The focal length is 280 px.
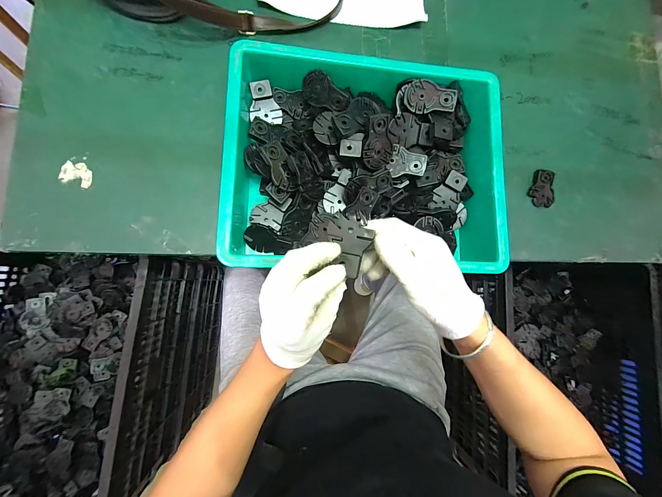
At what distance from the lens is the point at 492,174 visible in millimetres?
359

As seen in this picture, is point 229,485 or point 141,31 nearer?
point 229,485

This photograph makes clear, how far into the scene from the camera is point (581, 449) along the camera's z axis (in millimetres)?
277

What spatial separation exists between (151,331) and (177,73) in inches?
17.97

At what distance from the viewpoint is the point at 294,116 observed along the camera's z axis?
1.270ft

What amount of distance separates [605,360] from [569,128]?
58.0 centimetres

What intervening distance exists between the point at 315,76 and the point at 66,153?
33.2 centimetres

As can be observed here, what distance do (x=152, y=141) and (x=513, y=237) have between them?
549 mm

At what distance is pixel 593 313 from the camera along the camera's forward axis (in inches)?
28.36

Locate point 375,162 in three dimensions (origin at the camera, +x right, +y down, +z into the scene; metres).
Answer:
(0.056, -0.107, 0.353)

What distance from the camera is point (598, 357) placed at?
683mm

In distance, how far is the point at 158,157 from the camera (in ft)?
1.257

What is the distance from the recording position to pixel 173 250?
365mm

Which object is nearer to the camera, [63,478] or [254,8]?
[254,8]

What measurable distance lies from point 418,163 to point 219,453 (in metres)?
0.386

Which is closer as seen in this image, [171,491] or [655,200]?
[171,491]

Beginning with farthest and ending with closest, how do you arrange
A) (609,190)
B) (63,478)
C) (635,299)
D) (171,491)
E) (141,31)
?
1. (635,299)
2. (63,478)
3. (609,190)
4. (141,31)
5. (171,491)

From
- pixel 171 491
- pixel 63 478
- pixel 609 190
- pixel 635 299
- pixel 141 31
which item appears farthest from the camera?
pixel 635 299

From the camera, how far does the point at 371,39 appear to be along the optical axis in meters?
0.443

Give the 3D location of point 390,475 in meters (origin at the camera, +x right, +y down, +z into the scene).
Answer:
(0.050, 0.191, 0.237)

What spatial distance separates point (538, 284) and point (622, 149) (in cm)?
34.9

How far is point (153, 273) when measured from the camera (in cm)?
53.8

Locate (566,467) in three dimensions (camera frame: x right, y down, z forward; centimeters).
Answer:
(22.6, 21.1, 27.1)
